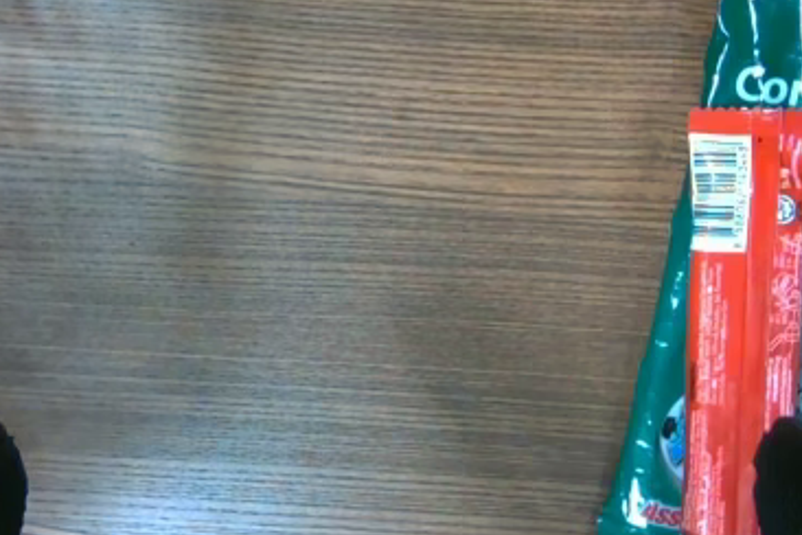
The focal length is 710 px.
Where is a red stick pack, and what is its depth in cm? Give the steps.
Position in the image: (750, 143)
Edge pixels: (689, 354), (798, 359)
Size in pixels = sqrt((798 - 689)**2 + (359 - 354)**2) = 109 px
True size ~ 2.8 cm
Depth = focal length * true size / size in pixels = 710 * 2.8 / 109 = 18.2 cm
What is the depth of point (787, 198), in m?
0.19
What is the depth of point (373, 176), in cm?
22.0
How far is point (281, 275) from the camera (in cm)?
22.5
